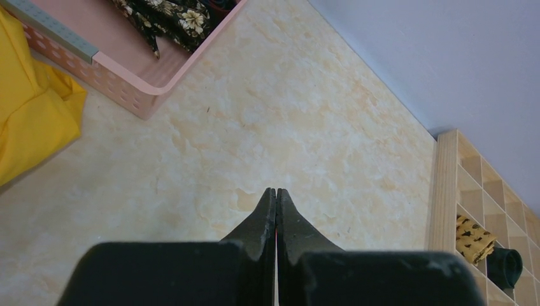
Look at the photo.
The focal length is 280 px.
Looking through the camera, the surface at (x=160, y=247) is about 3.3 centimeters away.
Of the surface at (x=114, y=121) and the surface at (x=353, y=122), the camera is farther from the surface at (x=353, y=122).
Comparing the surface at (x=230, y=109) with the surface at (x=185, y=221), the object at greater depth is the surface at (x=230, y=109).
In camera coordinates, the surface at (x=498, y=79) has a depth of 58.3 centimeters.
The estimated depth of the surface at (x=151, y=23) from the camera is 34.2 centimeters.
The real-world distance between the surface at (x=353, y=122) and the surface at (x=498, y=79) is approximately 34.1 centimeters.
